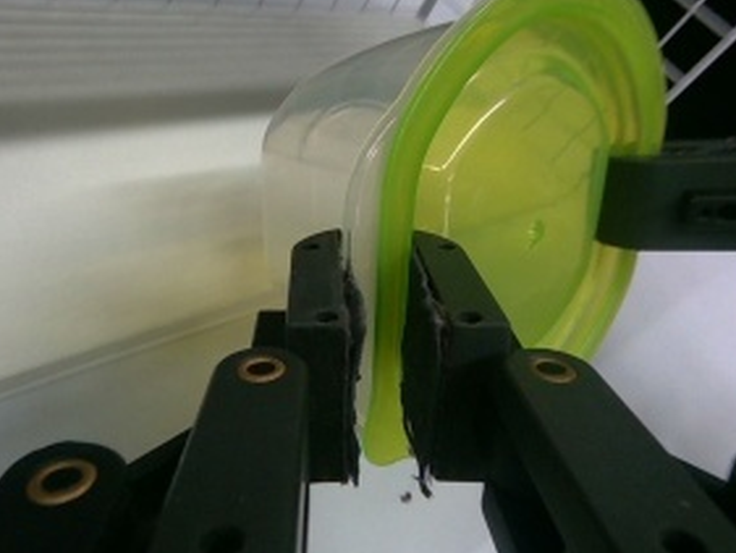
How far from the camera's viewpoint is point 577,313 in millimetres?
166

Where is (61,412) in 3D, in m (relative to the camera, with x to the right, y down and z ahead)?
(-0.083, 0.037, 0.147)

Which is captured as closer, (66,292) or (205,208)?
(66,292)

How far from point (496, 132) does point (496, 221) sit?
2.3 centimetres

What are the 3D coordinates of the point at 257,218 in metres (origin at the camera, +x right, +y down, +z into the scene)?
(-0.040, -0.021, 0.202)

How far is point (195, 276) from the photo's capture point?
175mm

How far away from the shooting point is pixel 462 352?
7.8 cm

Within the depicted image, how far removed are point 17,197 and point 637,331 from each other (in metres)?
0.284

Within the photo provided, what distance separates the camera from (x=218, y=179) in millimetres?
203

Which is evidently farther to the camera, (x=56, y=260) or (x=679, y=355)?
(x=679, y=355)

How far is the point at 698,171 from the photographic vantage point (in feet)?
0.467

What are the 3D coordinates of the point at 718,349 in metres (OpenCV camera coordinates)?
(0.191, 0.040, 0.329)

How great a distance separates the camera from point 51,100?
185 millimetres

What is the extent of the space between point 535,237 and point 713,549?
0.362ft

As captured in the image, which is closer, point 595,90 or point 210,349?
point 595,90

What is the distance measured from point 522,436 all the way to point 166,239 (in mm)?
141

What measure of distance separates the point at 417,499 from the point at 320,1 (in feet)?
0.883

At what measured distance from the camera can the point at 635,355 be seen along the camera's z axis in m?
0.288

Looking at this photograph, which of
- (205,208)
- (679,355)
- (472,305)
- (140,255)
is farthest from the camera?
(679,355)

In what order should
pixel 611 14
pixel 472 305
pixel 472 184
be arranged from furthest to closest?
pixel 472 184
pixel 611 14
pixel 472 305

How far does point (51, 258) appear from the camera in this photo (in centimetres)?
15.4

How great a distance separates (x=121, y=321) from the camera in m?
0.155

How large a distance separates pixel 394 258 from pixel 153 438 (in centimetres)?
10.0
